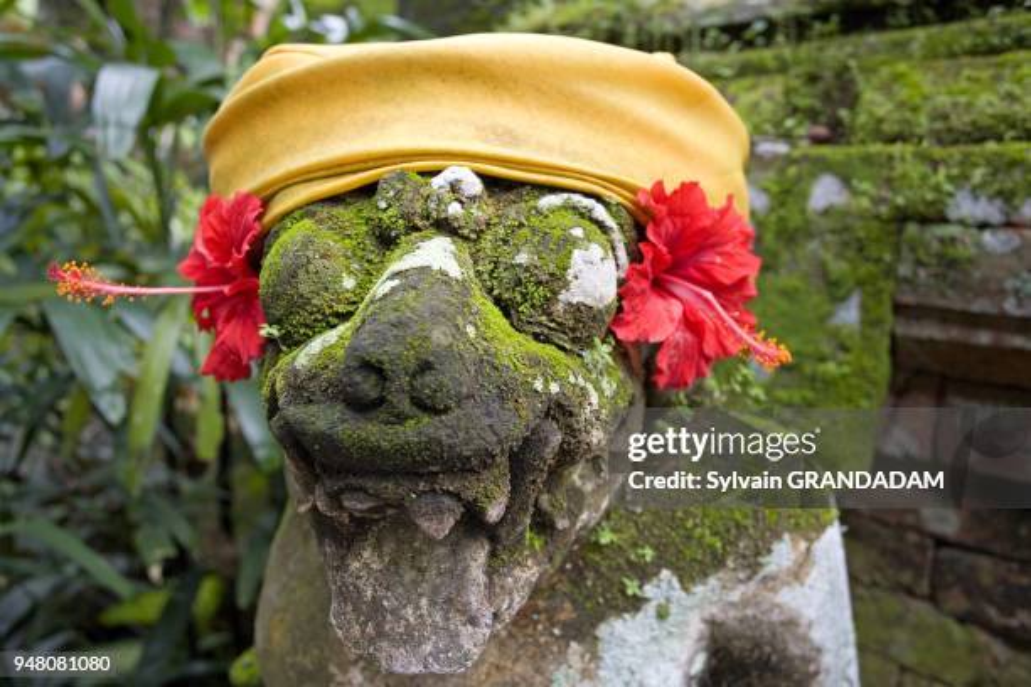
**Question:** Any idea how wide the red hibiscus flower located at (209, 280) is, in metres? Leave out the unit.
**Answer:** 0.104

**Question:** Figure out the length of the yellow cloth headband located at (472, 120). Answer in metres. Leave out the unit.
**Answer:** 0.286

